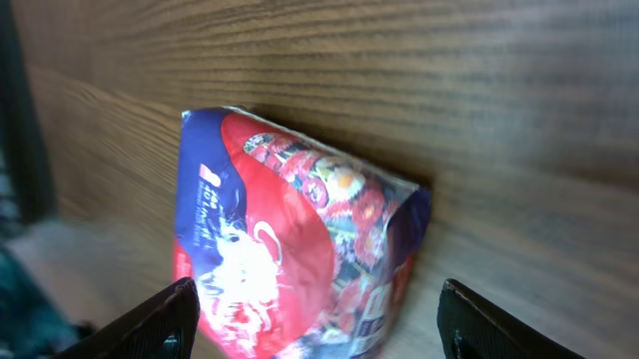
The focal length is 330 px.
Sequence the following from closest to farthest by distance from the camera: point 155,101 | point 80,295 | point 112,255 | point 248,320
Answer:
point 248,320 → point 155,101 → point 112,255 → point 80,295

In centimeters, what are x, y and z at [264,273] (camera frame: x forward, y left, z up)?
(13.4, 2.2, -4.0)

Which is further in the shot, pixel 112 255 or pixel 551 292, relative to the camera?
pixel 112 255

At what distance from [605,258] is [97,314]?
56.4cm

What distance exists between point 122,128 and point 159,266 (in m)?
0.138

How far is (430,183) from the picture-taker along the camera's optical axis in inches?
5.77

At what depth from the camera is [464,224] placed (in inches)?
5.57

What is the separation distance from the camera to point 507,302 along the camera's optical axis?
0.137 meters

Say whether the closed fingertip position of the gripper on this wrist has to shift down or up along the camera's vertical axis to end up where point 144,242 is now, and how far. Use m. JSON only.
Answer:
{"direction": "down", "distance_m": 0.031}

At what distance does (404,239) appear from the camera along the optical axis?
125mm

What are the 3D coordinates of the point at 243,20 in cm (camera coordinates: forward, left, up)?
(19.1, 4.4, 9.3)

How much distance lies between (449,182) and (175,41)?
0.688ft

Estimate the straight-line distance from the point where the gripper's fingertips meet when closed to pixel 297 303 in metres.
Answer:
0.038

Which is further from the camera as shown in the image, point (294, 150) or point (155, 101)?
point (155, 101)

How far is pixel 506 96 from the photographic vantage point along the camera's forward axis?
123 millimetres

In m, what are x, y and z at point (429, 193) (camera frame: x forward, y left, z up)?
(0.145, -0.051, -0.007)

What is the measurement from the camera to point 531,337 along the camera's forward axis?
0.199 feet

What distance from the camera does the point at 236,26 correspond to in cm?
19.5

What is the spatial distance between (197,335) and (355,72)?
277mm

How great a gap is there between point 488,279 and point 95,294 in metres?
0.502

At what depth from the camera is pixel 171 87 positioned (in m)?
0.245

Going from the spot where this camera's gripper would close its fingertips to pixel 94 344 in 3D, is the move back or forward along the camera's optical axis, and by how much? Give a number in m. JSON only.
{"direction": "back", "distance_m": 0.036}

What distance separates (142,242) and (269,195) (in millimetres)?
263

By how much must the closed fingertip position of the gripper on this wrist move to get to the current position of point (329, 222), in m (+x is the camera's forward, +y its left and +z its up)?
(0.021, -0.005, 0.019)

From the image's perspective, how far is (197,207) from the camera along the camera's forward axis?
0.497 ft

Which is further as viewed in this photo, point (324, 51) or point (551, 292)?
point (324, 51)

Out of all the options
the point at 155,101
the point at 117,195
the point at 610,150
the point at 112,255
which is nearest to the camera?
the point at 610,150
